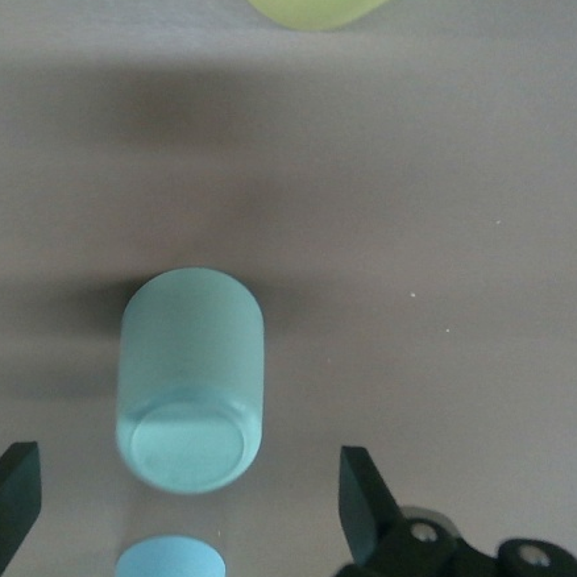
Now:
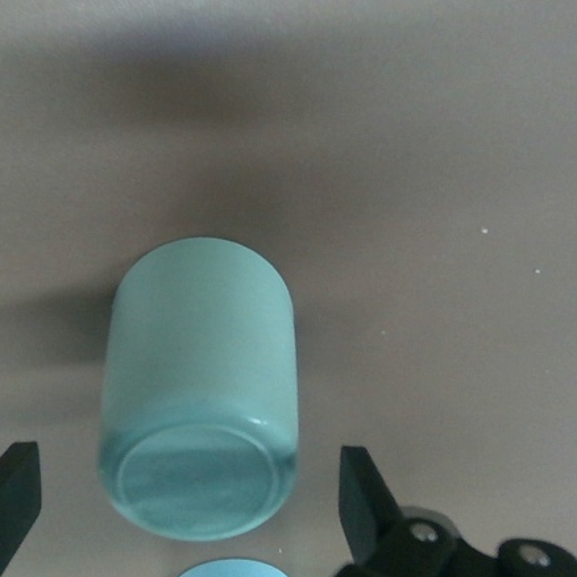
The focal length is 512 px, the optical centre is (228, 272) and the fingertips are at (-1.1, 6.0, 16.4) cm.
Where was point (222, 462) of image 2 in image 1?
[208, 432]
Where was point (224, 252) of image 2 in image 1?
[222, 280]
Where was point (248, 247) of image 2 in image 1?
[237, 276]
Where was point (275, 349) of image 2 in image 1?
[252, 358]
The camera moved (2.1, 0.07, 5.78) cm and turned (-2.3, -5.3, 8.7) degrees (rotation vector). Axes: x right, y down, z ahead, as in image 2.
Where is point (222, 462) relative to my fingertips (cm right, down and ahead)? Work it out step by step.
Same point in image 1: (208, 432)
Lens distortion: small
With the camera's turn undone = (208, 432) rotated by (2.3, 5.3, -8.7) degrees = (278, 408)
Parallax in x = 278 - 222 = 56 px
Pixels from centre = 278 - 228 = 50 px
Depth = (focal length * move right - pixels from centre * move ahead) / parallax = (512 * 2.1 - 50 * 5.78) / 56 = (1075.2 - 289) / 56 = 786.2 / 56 = 14.0 cm
Right of the camera = (x - centre x) * depth / focal length = (222 - 228) * 14.0 / 512 = -0.2 cm
Down from the camera = (y - centre y) * depth / focal length = (462 - 272) * 14.0 / 512 = 5.2 cm
Offset = (right, down, depth) - fingertips = (-0.2, 5.2, 14.0) - (-1.1, 6.0, 16.4) = (0.9, -0.8, -2.4) cm
Is that point where the fingertips would close? yes
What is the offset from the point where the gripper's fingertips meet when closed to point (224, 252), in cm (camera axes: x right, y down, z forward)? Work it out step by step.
Same point in image 1: (222, 280)
Lens distortion: small
With the camera's turn undone = (222, 280) rotated by (2.3, 5.3, -8.7) degrees = (269, 257)
Parallax in x = 269 - 224 = 45 px
Pixels from centre = 269 - 228 = 41 px
Depth = (focal length * move right - pixels from centre * move ahead) / parallax = (512 * 2.1 - 41 * 5.78) / 45 = (1075.2 - 236.98) / 45 = 838.22 / 45 = 18.6 cm
Right of the camera = (x - centre x) * depth / focal length = (224 - 228) * 18.6 / 512 = -0.1 cm
Down from the camera = (y - centre y) * depth / focal length = (252 - 272) * 18.6 / 512 = -0.7 cm
Offset = (right, down, depth) - fingertips = (-0.1, -0.7, 18.6) - (-1.1, 6.0, 16.4) = (1.0, -6.7, 2.2) cm
Is that point where the fingertips would close? no
